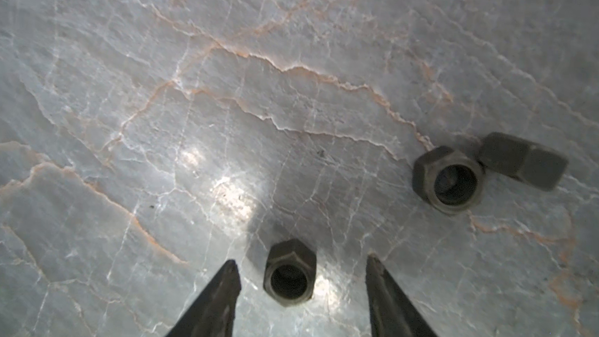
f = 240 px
1. Which is safer from a crop that removes the bottom part of the photo, the dark nut at (515, 157) or the black nut at (290, 274)?
the dark nut
2. Put a dot at the midpoint of the dark nut at (515, 157) and the black nut at (290, 274): is the black nut at (290, 274) to the dot's right or left?
left
3. If something is placed just right of the black nut at (290, 274) in the picture, is it on the side of the black nut at (290, 274) that faces the dark nut at (515, 157)?
yes
